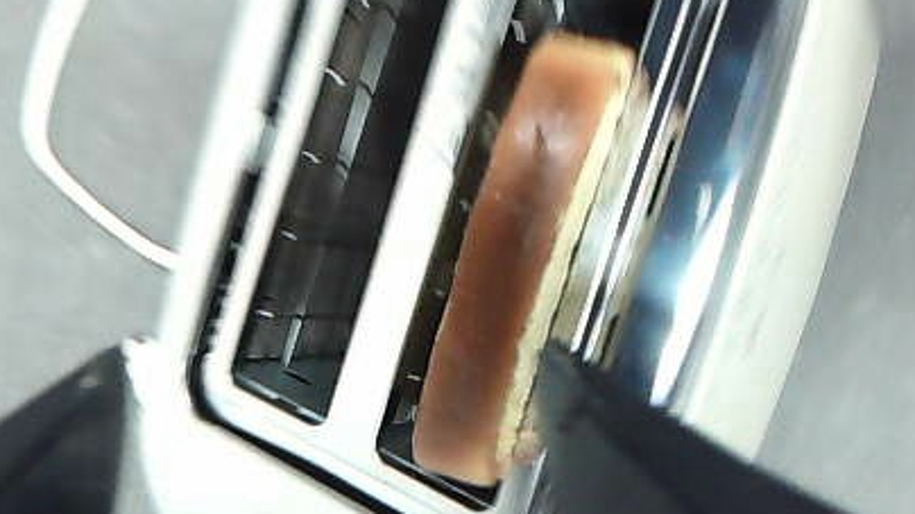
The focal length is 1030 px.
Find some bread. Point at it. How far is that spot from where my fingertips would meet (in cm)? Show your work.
Where the fingertips would meet: pixel (331, 377), depth ≈ 13.3 cm
Bread: pixel (531, 261), depth ≈ 23.3 cm
Ahead = object depth - fingertip depth = 23.3 - 13.3 = 10.0 cm
Right of the fingertips ≈ 4.5 cm
Down from the fingertips ≈ -0.6 cm
Straight-line distance = sqrt(ahead^2 + right^2 + down^2) = sqrt(10.0^2 + 4.5^2 + (-0.6)^2) = 11.0 cm
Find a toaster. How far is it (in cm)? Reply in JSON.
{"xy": [768, 193], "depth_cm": 25.8}
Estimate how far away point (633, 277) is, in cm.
24.9
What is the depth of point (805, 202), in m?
0.308
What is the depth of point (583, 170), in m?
0.235
